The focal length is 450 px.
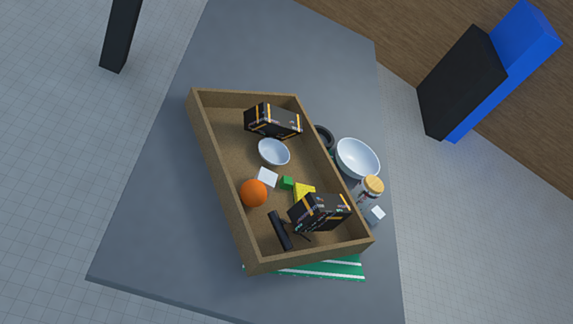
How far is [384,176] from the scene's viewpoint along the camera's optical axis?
1671mm

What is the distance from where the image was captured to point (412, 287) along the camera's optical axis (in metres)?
2.352

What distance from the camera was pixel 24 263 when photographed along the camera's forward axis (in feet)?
5.194

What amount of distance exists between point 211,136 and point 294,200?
1.030 ft

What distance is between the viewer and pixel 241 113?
1525 mm

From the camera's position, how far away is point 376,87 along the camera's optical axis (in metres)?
2.068

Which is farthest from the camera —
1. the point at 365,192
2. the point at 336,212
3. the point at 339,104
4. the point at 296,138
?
the point at 339,104

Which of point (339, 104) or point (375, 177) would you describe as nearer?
point (375, 177)

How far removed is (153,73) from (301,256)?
66.24 inches

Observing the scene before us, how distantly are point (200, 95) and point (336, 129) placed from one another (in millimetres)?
557

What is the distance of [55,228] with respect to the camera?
1.709 m

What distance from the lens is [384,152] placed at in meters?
1.766

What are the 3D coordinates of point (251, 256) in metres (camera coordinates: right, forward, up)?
(-0.088, 1.127, -0.234)

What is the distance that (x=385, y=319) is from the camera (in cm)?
125.7

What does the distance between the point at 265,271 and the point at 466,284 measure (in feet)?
5.918

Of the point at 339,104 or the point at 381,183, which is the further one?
the point at 339,104

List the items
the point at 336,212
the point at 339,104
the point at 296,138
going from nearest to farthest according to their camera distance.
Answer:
the point at 336,212 → the point at 296,138 → the point at 339,104

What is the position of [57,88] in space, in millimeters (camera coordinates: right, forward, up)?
(-1075, 2124, 344)

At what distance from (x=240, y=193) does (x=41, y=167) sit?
1042mm

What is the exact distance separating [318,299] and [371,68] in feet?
4.266

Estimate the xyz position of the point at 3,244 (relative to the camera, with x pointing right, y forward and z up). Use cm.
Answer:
(-99.3, 159.2, -28.8)

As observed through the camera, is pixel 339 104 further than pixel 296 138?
Yes

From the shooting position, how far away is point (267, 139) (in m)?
1.460
